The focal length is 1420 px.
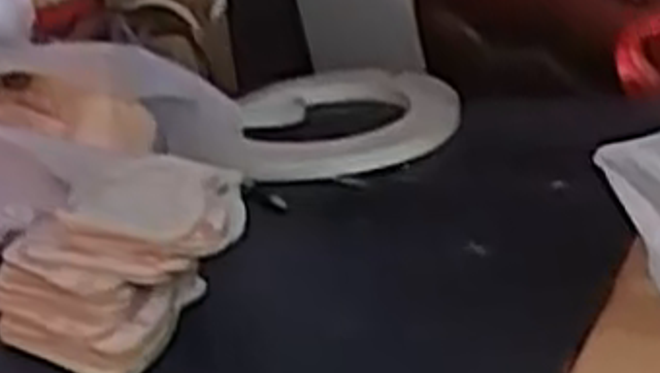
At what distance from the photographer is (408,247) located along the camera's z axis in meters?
1.089

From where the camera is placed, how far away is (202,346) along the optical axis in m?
0.962

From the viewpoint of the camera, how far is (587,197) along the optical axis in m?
1.050

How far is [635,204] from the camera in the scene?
784 millimetres

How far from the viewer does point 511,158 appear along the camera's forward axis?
122.0cm

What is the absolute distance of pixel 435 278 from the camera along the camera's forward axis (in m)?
1.039

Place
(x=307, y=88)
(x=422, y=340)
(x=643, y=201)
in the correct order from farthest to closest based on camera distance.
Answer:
(x=307, y=88) → (x=422, y=340) → (x=643, y=201)

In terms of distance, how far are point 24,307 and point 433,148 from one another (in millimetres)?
424

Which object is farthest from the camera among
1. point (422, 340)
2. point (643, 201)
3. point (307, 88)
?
point (307, 88)

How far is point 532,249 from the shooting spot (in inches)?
41.64

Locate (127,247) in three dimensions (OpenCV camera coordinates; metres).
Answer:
(-0.134, 0.040, 0.945)

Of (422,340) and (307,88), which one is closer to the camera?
(422,340)

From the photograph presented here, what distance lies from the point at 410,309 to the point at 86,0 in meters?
0.651

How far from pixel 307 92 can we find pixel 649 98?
0.337m

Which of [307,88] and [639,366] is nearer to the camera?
[639,366]

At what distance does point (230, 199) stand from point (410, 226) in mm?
190

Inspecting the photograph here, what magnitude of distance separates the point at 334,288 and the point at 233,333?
0.103 m

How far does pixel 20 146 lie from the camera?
1077mm

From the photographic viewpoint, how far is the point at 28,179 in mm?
1090

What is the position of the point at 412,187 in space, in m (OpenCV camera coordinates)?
(0.069, 0.001, 1.186)

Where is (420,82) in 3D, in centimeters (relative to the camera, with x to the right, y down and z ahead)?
(8.7, -9.9, 135.8)

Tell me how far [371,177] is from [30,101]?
0.290 meters

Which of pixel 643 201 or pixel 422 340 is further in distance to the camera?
pixel 422 340
